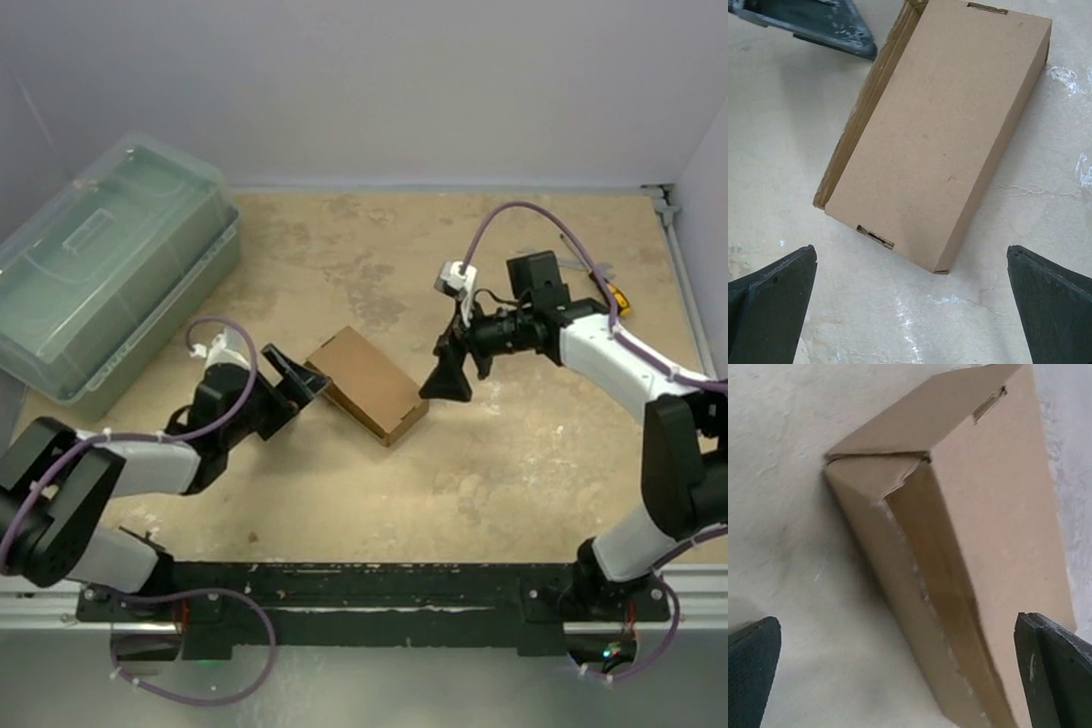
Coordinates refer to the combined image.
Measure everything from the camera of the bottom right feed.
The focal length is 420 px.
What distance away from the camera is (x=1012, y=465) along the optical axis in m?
0.182

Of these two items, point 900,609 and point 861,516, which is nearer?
point 861,516

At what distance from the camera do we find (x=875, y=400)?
0.185 metres

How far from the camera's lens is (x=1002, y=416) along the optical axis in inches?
6.74

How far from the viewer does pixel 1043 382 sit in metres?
0.324

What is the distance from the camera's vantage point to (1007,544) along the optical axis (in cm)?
18.5

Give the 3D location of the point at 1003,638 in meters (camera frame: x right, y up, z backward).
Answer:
(0.044, -0.043, -0.194)

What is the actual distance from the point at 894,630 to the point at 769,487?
9.8cm

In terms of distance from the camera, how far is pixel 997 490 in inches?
6.84

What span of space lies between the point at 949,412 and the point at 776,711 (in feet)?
0.435

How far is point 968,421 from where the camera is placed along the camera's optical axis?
0.152 meters

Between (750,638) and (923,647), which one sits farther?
(923,647)

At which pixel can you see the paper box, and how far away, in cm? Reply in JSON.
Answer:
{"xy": [964, 510], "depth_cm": 15.5}

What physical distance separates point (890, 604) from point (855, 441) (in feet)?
0.256

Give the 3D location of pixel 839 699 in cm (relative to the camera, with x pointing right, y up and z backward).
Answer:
(-3.1, -6.8, -18.6)

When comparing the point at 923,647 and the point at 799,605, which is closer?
the point at 799,605

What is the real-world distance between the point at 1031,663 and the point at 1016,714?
82 mm

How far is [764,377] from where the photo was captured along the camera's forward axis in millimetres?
144
